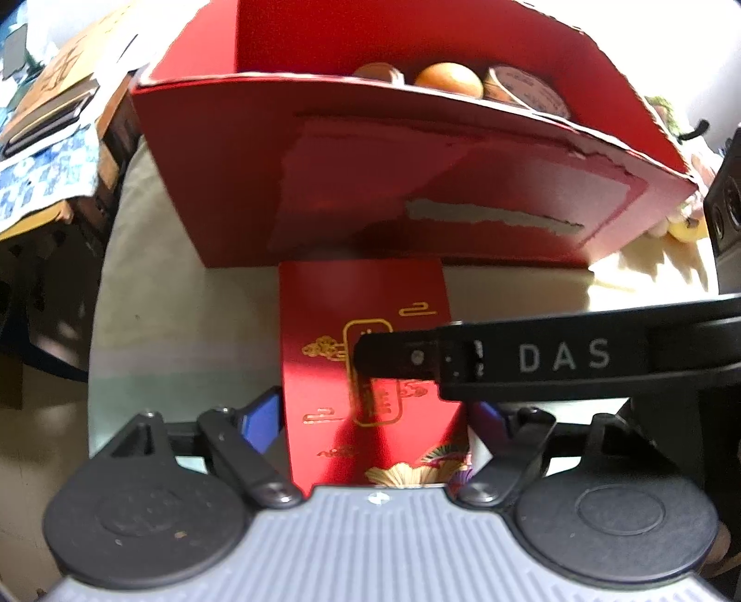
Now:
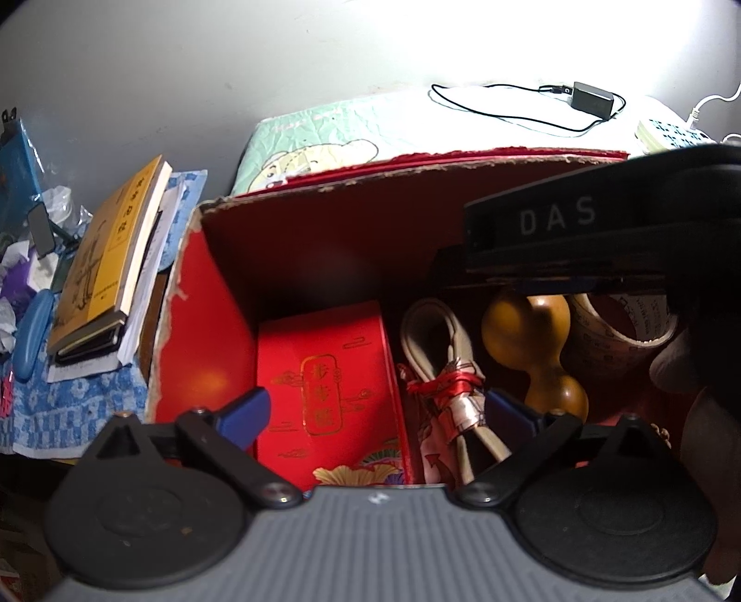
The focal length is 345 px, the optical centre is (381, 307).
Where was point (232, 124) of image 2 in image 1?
out of view
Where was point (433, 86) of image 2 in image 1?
out of view
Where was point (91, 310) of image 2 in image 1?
[63, 85]
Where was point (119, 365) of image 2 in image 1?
[77, 129]
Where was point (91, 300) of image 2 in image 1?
[66, 79]
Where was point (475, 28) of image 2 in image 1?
out of view
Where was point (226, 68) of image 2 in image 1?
out of view
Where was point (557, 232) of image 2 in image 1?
on the gripper
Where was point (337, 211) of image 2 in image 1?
out of view
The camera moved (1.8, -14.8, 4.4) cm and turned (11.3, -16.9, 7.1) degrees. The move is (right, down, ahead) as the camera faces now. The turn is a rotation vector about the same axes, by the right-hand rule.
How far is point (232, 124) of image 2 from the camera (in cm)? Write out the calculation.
In image 1: out of view, so can't triangulate
Depth by eye ≈ 45.7 cm
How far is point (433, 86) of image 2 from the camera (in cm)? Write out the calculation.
In image 1: out of view, so can't triangulate
Depth by eye ≈ 42.9 cm
